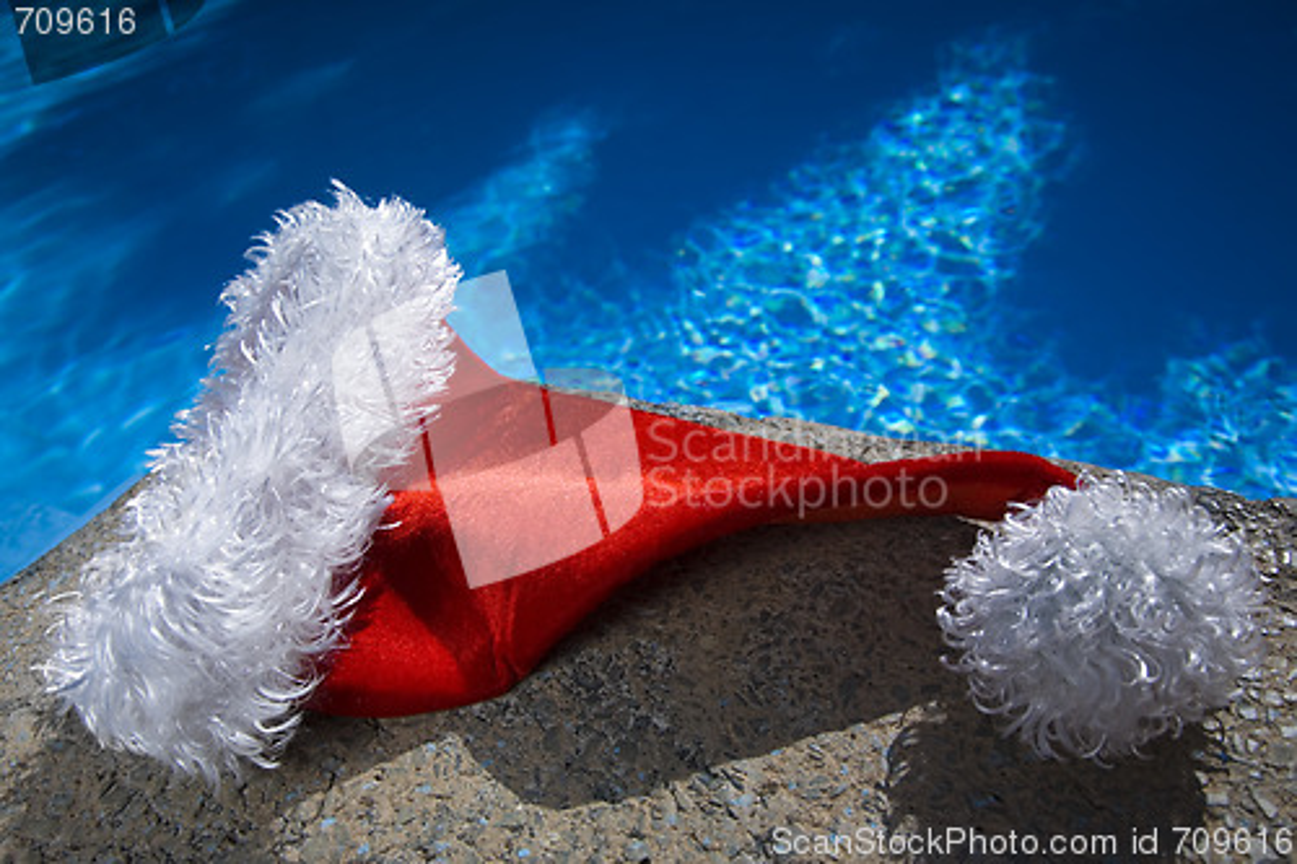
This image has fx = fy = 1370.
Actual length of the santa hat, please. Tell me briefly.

Looks like 0.380 metres.

